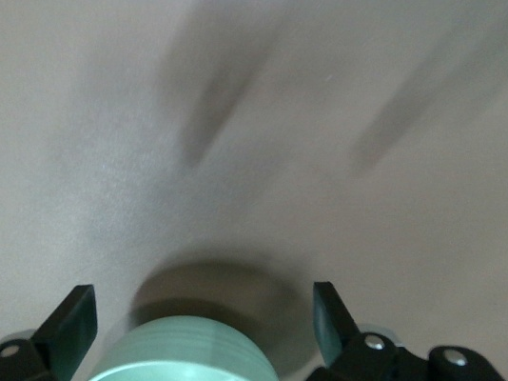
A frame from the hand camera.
Aligning the TCP with the green bowl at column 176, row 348 requires a shift to the left.
Along where the gripper points, the separation between its tips and the green bowl is 40 millimeters.
The gripper's vertical error to the green bowl, expressed in its own frame, is 57 millimeters down.
